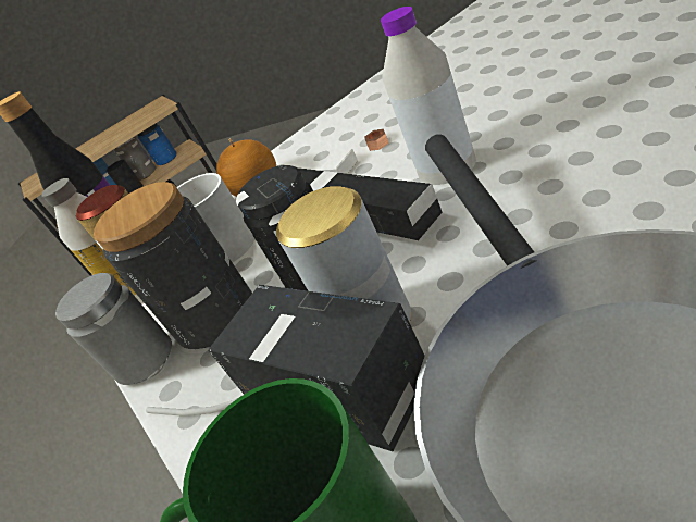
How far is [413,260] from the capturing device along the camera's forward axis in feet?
1.705

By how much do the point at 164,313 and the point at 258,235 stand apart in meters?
0.109

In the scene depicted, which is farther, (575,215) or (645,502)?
(575,215)

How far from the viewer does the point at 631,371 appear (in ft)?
1.161

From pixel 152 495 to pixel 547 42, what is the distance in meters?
1.535

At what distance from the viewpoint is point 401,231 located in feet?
1.783

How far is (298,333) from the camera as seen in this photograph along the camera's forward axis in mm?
389

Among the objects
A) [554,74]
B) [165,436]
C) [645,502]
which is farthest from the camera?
[554,74]

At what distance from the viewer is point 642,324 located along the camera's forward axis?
1.232 feet

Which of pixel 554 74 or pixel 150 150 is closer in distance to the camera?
pixel 554 74

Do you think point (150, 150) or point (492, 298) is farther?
point (150, 150)

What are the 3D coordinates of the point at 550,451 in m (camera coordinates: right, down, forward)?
(0.119, 0.112, 0.336)

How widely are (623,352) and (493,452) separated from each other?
0.106 m

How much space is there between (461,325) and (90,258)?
408 millimetres

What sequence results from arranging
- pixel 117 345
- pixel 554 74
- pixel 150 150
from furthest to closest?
pixel 150 150
pixel 554 74
pixel 117 345

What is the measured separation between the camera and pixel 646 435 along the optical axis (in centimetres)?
32.2

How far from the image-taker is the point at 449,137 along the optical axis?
1.842 ft

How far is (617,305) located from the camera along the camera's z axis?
0.394m

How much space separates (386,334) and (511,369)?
3.70 inches

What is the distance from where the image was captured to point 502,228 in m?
0.426

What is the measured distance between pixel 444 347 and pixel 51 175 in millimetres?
476

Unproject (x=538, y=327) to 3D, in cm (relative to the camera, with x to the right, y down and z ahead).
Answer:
(13.5, 4.7, 40.5)

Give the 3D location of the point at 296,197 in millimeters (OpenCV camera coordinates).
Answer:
(-43, -53, 482)
